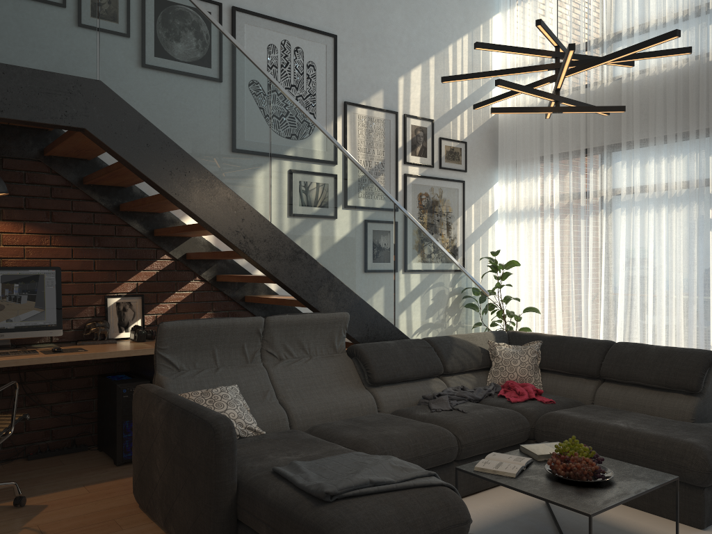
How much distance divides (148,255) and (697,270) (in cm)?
455

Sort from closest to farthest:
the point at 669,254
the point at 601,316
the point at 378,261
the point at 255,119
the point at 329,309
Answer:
the point at 255,119
the point at 329,309
the point at 378,261
the point at 669,254
the point at 601,316

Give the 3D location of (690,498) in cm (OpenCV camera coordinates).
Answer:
(163, 113, 300)

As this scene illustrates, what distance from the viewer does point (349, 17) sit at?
5771mm

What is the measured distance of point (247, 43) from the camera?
5108 mm

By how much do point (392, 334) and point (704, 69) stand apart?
11.5ft

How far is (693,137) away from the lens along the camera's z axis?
5.28m

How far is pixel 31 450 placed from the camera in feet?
13.6

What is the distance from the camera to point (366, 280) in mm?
4420

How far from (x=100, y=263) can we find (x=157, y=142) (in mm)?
1383

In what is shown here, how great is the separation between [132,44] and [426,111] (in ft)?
11.7

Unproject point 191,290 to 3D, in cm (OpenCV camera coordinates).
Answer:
(-129, 19, 485)

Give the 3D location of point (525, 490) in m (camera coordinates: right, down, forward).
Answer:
(0.71, 0.94, 2.59)

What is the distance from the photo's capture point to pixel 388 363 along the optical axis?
13.3 feet

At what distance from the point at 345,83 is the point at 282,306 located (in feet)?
7.06

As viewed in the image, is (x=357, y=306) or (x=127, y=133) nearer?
(x=127, y=133)

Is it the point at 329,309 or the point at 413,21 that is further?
the point at 413,21

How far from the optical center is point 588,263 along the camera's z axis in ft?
20.3

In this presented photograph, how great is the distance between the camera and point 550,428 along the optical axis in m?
3.62

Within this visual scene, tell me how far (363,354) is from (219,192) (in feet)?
4.50

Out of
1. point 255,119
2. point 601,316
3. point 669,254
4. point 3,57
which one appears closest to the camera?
point 3,57

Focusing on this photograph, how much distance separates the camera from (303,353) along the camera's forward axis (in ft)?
12.8

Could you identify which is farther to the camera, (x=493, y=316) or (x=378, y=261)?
(x=493, y=316)
